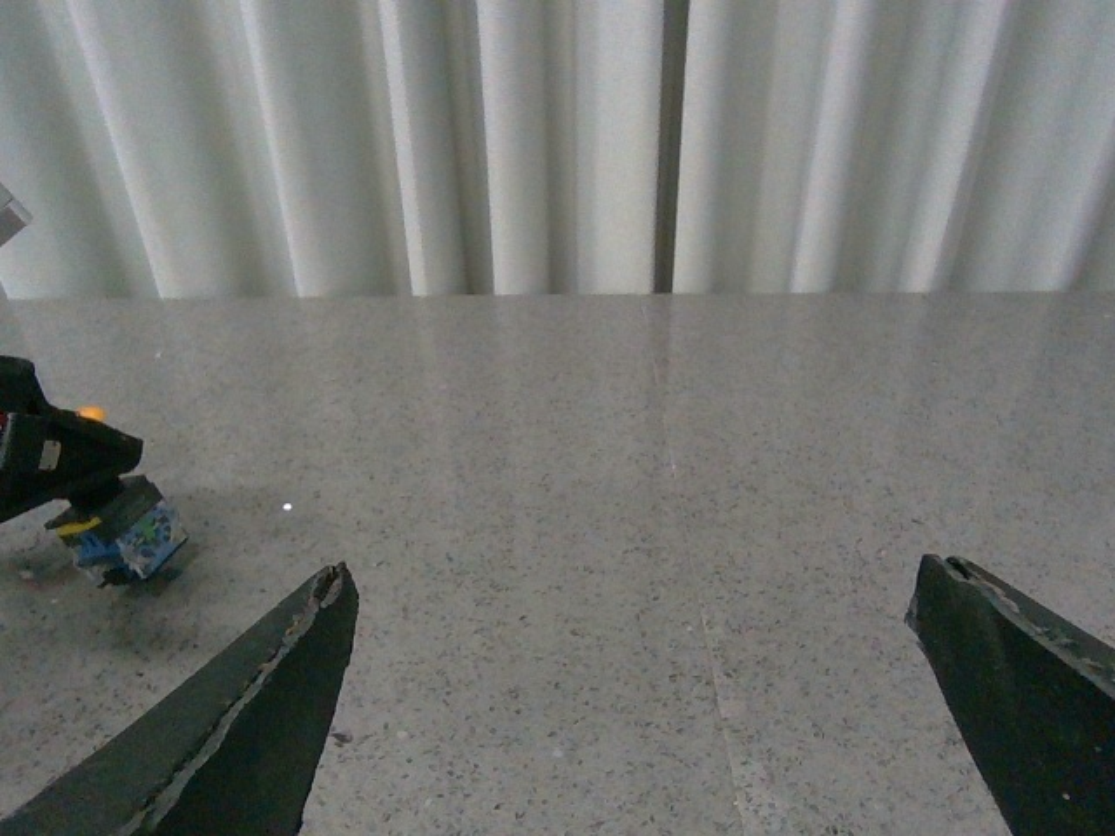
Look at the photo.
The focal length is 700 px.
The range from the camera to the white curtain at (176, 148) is 645 millimeters.
